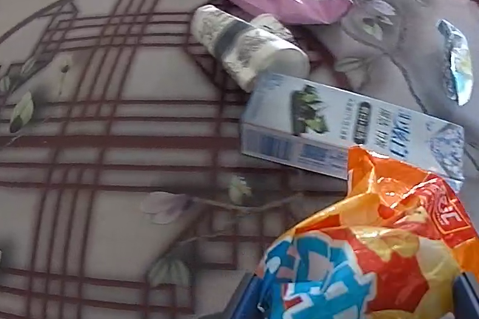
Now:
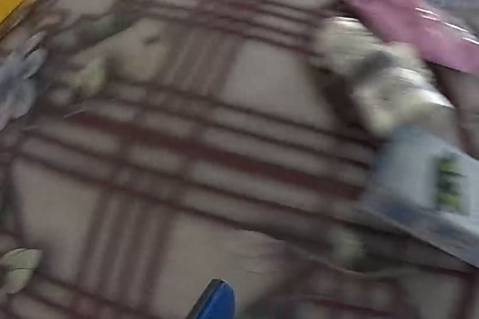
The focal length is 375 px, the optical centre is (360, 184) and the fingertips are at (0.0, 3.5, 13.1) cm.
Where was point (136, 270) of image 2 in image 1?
[72, 245]
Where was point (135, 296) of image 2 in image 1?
[73, 266]
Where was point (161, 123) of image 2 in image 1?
[80, 128]
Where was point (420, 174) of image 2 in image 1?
[282, 108]
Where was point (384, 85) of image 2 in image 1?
[240, 47]
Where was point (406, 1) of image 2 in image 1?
out of view
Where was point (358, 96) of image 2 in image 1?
[226, 64]
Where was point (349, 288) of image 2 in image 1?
[245, 222]
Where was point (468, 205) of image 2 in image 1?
[328, 124]
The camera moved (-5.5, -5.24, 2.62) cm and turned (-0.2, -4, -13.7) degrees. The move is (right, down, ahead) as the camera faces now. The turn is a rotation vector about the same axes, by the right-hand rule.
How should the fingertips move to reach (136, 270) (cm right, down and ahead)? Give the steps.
Match in image 1: (72, 245)
Lens distortion: too large to triangulate
Depth by eye ≈ 17.4 cm
Right of the camera ≈ -12.2 cm
Down from the camera ≈ 4.7 cm
From the fingertips = (right, down, depth) - fingertips = (-12.2, 4.7, 17.4) - (0.0, 3.5, 13.1) = (-12.2, 1.2, 4.3) cm
Between the fingers? no
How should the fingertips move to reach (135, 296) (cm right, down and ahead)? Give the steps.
Match in image 1: (73, 266)
Lens distortion: too large to triangulate
Depth by eye ≈ 16.9 cm
Right of the camera ≈ -12.1 cm
Down from the camera ≈ 6.1 cm
From the fingertips = (right, down, depth) - fingertips = (-12.1, 6.1, 16.9) - (0.0, 3.5, 13.1) = (-12.1, 2.6, 3.8) cm
Between the fingers? no
